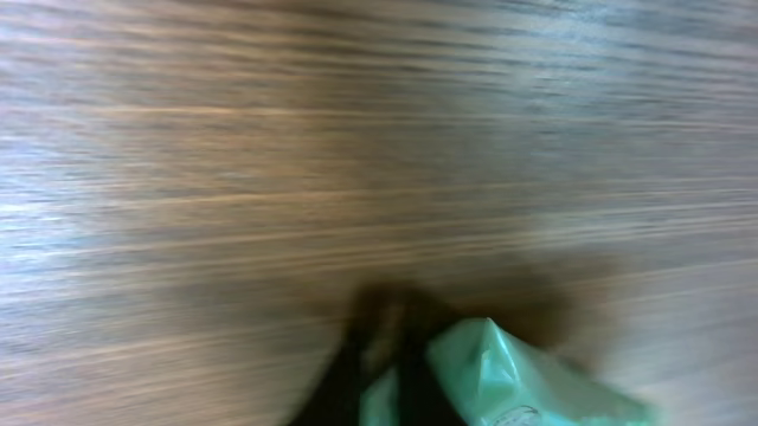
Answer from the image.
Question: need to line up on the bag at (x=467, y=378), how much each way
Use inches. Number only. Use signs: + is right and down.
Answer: (+0.8, +0.0)

